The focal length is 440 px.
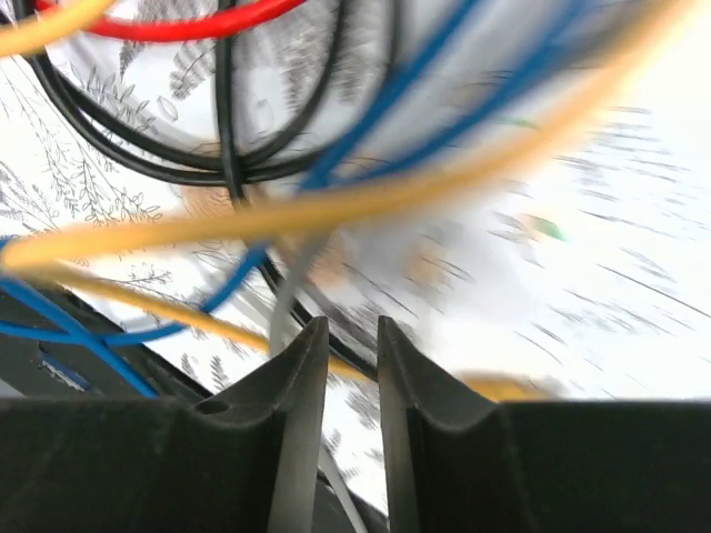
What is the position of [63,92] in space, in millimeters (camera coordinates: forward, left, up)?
(161, 109, 67)

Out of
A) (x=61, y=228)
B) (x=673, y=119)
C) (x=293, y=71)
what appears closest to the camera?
(x=673, y=119)

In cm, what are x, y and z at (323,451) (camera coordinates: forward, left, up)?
(23.3, 1.7, -9.6)

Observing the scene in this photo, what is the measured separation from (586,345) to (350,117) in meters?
0.12

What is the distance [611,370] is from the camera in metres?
0.16

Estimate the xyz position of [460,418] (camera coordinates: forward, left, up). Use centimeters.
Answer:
(6.9, -1.6, -2.3)

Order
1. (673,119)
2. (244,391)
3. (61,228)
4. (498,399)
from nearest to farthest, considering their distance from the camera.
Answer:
(244,391), (673,119), (498,399), (61,228)

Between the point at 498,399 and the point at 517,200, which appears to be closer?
the point at 517,200

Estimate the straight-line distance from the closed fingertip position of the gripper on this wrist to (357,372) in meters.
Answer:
0.05

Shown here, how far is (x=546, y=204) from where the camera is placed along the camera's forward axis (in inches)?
5.33

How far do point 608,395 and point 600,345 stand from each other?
0.02 metres

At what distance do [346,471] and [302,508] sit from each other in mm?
149

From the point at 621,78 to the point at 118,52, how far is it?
160 mm

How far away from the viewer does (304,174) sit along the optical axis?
0.15 metres

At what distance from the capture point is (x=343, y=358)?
0.19m

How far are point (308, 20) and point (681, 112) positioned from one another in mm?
106

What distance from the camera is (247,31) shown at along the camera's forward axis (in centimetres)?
13.5

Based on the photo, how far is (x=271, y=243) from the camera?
173mm

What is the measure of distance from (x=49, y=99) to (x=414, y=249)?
6.09 inches

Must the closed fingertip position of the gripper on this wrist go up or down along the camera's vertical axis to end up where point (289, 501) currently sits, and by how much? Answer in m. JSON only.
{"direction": "down", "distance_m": 0.023}

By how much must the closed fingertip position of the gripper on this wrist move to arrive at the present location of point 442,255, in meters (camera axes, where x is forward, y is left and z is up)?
(0.006, -0.032, 0.025)

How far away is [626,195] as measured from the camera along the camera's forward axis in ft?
0.42

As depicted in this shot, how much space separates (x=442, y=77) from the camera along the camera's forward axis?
126 mm

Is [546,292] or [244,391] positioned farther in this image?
[546,292]

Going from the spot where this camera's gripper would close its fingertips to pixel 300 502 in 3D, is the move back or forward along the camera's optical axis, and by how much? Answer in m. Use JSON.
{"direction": "back", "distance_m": 0.055}

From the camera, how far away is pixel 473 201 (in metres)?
0.14

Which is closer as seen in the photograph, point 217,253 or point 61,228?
point 217,253
